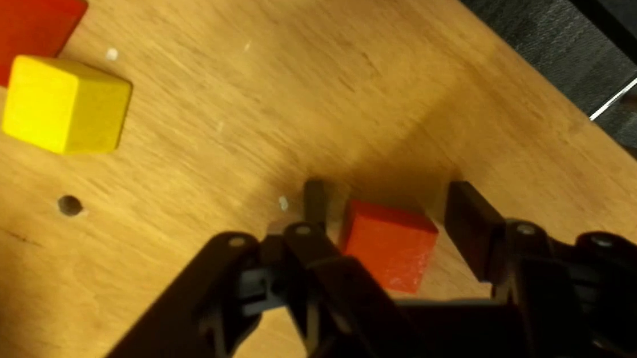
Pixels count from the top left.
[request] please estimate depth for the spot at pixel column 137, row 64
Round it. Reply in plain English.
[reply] Relative to the camera, the spot at pixel column 137, row 64 sits at a depth of 15 centimeters.
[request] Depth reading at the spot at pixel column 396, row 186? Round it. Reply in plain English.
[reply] The estimated depth of the spot at pixel column 396, row 186 from the camera is 17 centimeters.
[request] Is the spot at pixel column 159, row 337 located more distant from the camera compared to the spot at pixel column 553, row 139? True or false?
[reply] False.
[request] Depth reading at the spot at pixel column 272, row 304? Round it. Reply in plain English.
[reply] Seen from the camera, the spot at pixel column 272, row 304 lies at a depth of 12 centimeters.
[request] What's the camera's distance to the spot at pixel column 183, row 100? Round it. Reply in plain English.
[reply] From where the picture was taken, the spot at pixel column 183, row 100 is about 16 centimeters away.
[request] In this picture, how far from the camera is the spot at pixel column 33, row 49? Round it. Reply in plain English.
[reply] Seen from the camera, the spot at pixel column 33, row 49 lies at a depth of 14 centimeters.
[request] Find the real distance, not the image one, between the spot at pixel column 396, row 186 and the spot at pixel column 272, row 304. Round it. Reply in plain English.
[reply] The segment joining the spot at pixel column 396, row 186 and the spot at pixel column 272, row 304 has a length of 7 centimeters.
